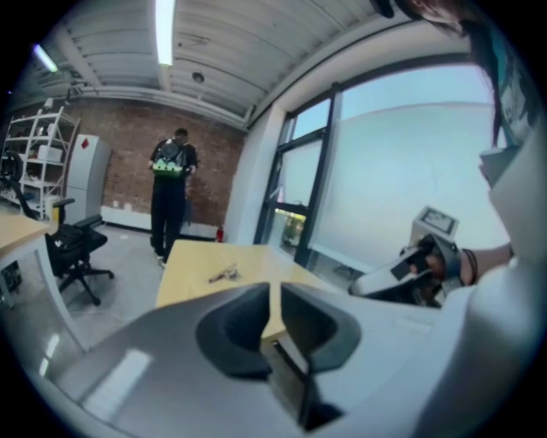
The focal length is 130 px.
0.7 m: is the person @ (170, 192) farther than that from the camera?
Yes

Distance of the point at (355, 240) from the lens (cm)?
86.4 cm

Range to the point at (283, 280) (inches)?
19.9 in

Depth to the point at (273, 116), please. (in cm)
172.4 cm

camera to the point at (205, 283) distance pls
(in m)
0.363 m

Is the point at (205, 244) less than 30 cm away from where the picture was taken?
No

